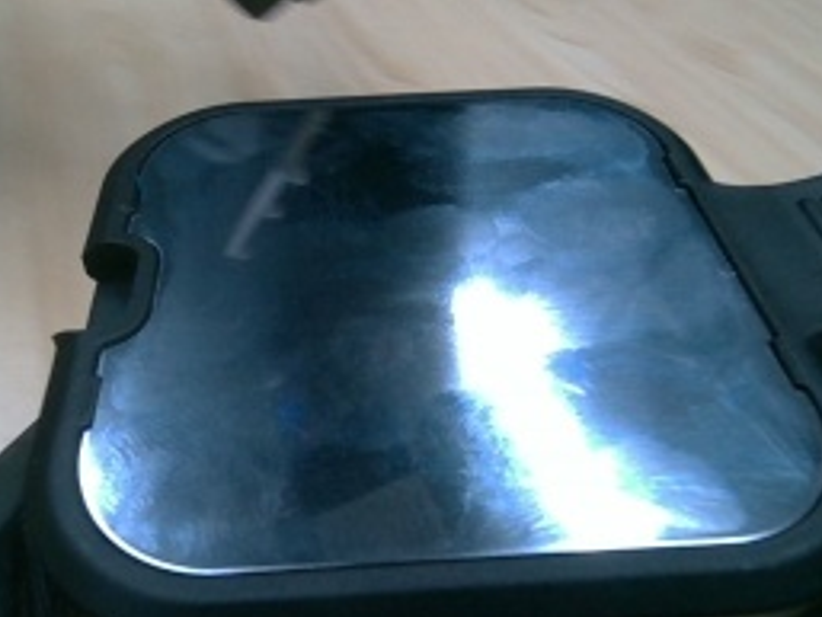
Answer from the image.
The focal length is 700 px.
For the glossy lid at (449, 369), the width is 6.5 centimeters.
